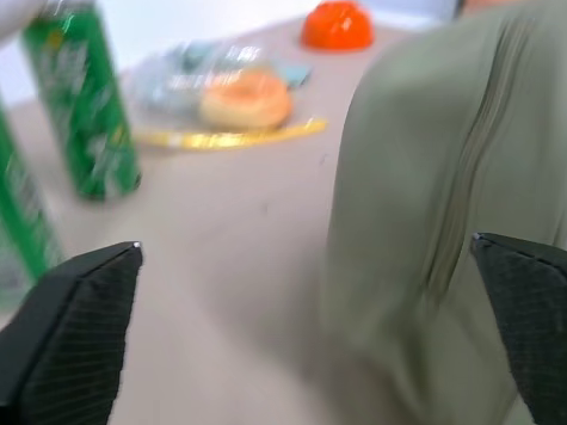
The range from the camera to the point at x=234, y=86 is 17.1in.
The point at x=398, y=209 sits 6.7in from the camera.
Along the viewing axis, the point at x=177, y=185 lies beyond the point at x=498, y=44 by 9.2in.
